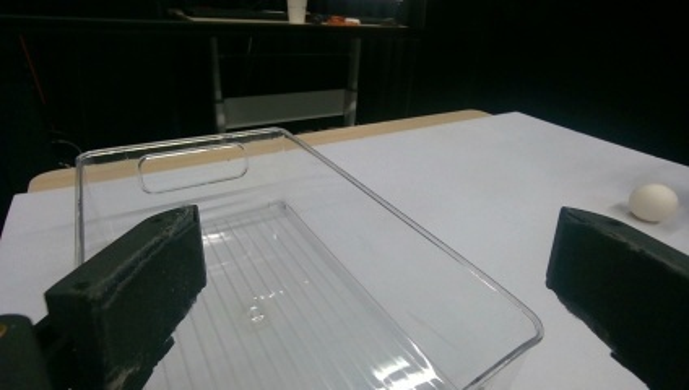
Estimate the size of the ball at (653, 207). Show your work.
True size ≈ 4.3 cm
Edges: (653, 182), (653, 223)
Size in pixels = 223 - 182 = 41 px
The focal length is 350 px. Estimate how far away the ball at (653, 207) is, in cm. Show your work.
Distance from the camera = focal length · true size / size in pixels = 350 · 4.3 / 41 = 36.7 cm
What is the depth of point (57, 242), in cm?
28.5
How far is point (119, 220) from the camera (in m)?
0.31
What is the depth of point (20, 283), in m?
0.25
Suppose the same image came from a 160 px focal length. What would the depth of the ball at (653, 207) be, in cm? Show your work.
Distance from the camera = focal length · true size / size in pixels = 160 · 4.3 / 41 = 16.8 cm
